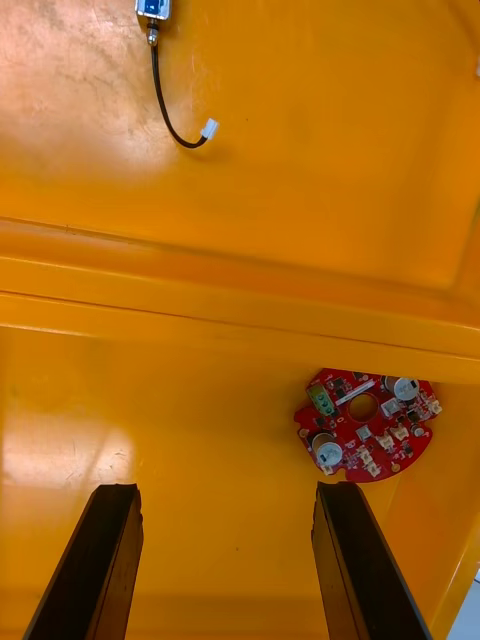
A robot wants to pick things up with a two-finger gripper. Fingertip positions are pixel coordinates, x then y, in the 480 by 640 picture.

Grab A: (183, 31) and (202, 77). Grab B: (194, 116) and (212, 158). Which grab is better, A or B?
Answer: B

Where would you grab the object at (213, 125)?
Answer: [[195, 108], [201, 167]]

